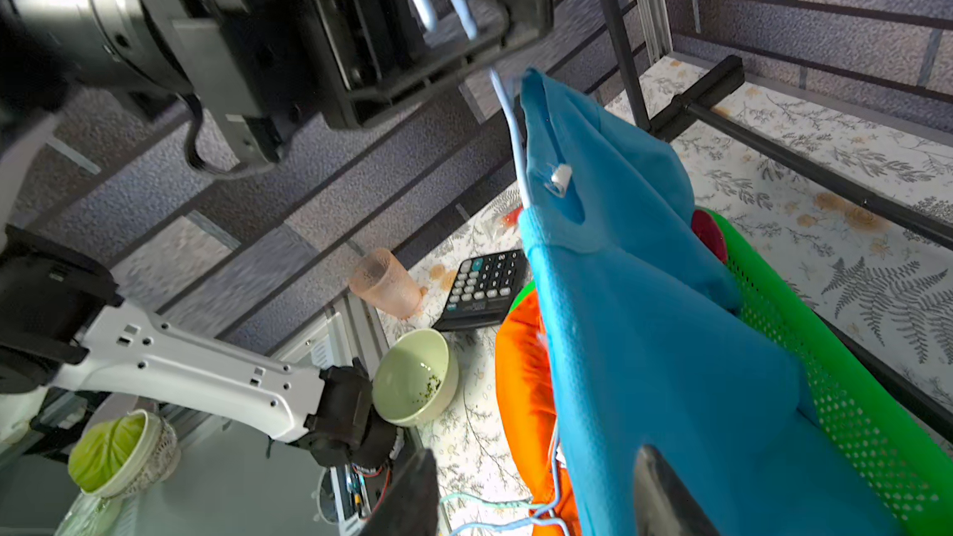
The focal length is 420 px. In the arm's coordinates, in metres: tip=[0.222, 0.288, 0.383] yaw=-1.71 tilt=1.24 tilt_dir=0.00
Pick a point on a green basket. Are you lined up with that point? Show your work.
Green basket: at (868, 438)
Spot straight below the gripper: below the image
Error right in the image: about 0.148 m
Error up in the image: about 0.082 m
Image right, in the arm's axes = (cos(yaw), sin(yaw)) = (cos(-1.71), sin(-1.71)) = (-0.139, -0.990)
Image up, in the arm's axes = (-sin(yaw), cos(yaw)) = (0.990, -0.139)
Move = error right * image right + error up * image up = 0.148 * (-0.139, -0.990) + 0.082 * (0.990, -0.139) = (0.061, -0.158) m
New position = tip + move = (0.222, 0.288) + (0.061, -0.158) = (0.283, 0.130) m
Distance to move = sqrt(0.061^2 + (-0.158)^2) = 0.169 m
Lined up (within 0.02 m)? 0.169 >= 0.02, so no
